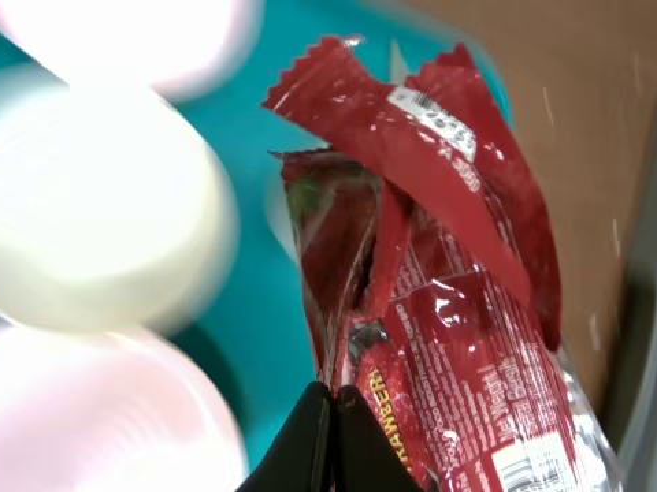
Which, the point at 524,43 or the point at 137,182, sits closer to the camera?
the point at 137,182

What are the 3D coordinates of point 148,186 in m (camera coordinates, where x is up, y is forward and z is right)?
(0.032, 0.243, -0.098)

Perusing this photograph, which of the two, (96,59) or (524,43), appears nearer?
(96,59)

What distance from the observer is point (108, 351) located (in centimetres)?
23.5

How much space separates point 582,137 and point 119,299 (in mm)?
346

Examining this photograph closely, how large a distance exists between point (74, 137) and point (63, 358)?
4.54 inches

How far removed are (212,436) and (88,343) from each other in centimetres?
8.8

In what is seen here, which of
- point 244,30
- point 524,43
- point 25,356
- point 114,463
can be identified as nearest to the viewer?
point 25,356

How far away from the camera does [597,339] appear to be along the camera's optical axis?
0.341 m

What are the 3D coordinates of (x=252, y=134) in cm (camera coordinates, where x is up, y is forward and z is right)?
(6.9, 27.5, -4.7)

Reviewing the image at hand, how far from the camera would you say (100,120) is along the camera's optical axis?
23.6cm

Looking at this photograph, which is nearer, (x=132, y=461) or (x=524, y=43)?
(x=132, y=461)

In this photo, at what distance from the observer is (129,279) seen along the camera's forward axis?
242 millimetres

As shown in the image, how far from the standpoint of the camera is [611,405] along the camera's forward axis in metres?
0.335

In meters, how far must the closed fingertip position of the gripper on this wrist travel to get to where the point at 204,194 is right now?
0.185

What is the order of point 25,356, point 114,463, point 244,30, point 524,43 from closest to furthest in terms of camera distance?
1. point 25,356
2. point 114,463
3. point 244,30
4. point 524,43

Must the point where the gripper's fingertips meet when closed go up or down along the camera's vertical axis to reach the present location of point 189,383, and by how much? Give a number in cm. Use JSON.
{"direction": "down", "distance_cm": 4.3}

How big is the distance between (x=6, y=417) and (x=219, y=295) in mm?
122

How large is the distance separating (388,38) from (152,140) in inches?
6.51

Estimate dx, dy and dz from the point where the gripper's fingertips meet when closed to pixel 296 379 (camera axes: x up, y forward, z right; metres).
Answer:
(-0.050, 0.185, -0.021)

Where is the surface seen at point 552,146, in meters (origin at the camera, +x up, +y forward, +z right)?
(0.076, 0.334, 0.170)

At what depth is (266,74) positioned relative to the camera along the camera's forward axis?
27.8 centimetres

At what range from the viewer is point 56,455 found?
236 millimetres

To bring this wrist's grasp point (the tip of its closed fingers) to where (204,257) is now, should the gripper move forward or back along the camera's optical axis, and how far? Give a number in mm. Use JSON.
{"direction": "forward", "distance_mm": 165}

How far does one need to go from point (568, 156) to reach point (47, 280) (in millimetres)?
358

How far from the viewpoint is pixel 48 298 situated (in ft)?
0.750

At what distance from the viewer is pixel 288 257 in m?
0.280
